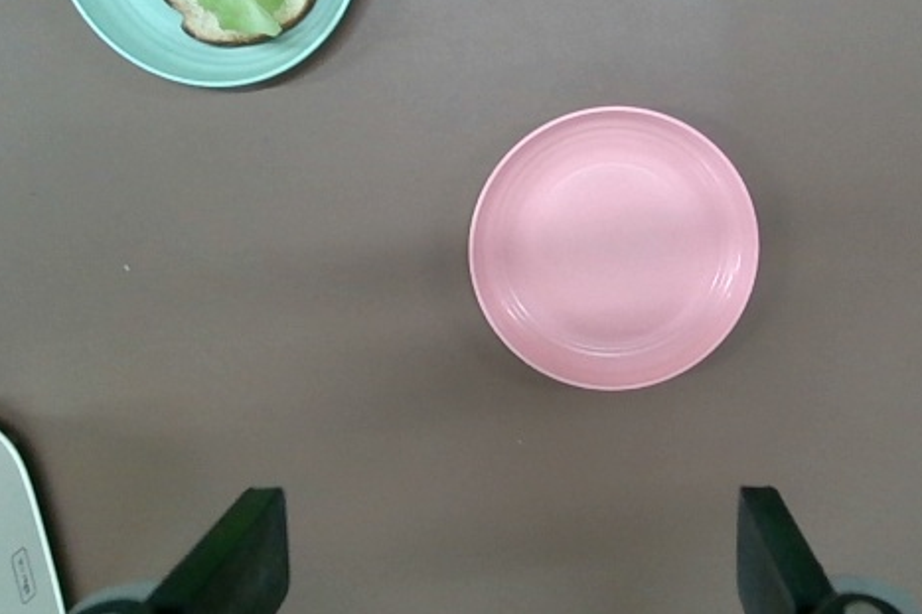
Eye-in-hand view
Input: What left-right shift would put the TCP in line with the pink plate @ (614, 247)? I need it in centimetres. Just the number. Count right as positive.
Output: 4.6
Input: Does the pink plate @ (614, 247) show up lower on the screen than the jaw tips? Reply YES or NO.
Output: NO
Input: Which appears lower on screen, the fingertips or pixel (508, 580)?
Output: pixel (508, 580)
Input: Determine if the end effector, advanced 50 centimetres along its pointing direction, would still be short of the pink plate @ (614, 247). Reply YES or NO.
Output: NO
